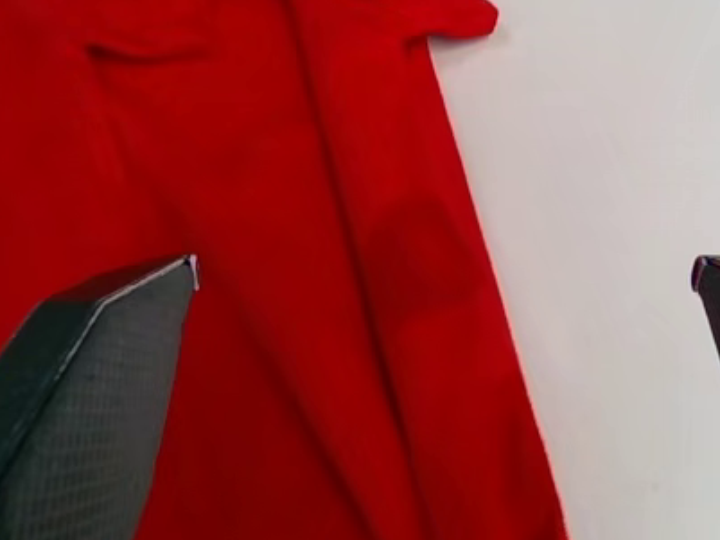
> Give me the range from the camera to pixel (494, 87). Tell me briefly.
Depth: 26.8 cm.
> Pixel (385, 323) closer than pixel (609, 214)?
Yes.
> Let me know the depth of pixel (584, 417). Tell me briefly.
Looks like 20.6 cm.
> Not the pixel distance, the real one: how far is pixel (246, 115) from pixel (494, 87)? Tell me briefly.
Roughly 9.6 cm in a straight line.
